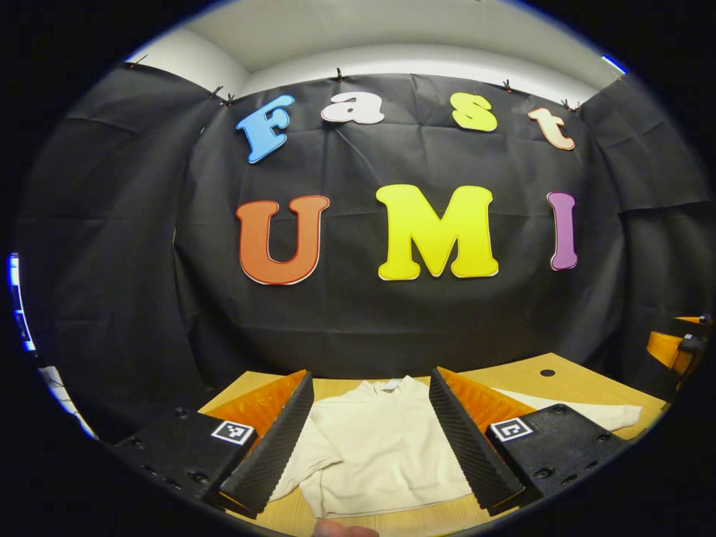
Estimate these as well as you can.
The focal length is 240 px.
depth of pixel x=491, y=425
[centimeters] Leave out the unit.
6.1

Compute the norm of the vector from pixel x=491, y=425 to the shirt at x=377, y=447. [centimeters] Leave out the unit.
38.2

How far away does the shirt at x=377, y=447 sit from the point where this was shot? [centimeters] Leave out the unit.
30.7

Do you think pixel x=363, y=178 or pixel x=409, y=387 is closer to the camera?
pixel x=409, y=387

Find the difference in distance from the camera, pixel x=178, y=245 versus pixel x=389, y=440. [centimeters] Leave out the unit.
34.4

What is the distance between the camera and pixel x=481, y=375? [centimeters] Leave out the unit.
58.1

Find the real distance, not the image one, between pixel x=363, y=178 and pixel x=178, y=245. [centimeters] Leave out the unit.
69.2

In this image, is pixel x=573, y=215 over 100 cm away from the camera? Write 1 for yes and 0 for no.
0

